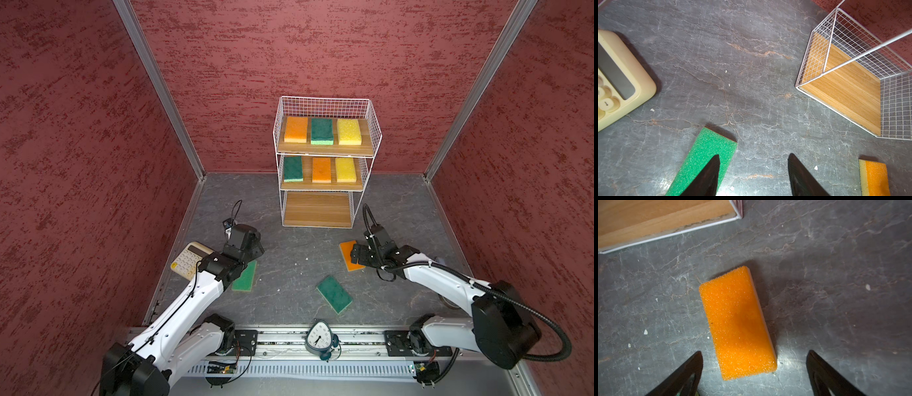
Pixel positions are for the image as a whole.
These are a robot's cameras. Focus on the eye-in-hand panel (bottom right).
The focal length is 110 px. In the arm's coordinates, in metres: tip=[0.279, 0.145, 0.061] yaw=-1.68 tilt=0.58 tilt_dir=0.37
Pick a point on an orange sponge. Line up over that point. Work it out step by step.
Orange sponge: at (737, 322)
Spot straight below the gripper: (759, 345)
Error right in the image ≈ -0.027 m
Error up in the image ≈ 0.022 m
Image right, in the arm's axes = (cos(yaw), sin(yaw)) = (cos(-1.68), sin(-1.68)) = (-0.109, -0.994)
Image up, in the arm's axes = (-sin(yaw), cos(yaw)) = (0.994, -0.109)
Move = error right * image right + error up * image up = -0.027 * (-0.109, -0.994) + 0.022 * (0.994, -0.109) = (0.025, 0.024) m
New position = tip + move = (0.279, 0.145) + (0.025, 0.024) = (0.304, 0.169) m
Distance to move = sqrt(0.025^2 + 0.024^2) = 0.035 m
Lined up before moving (within 0.02 m)? 0.035 >= 0.02, so no
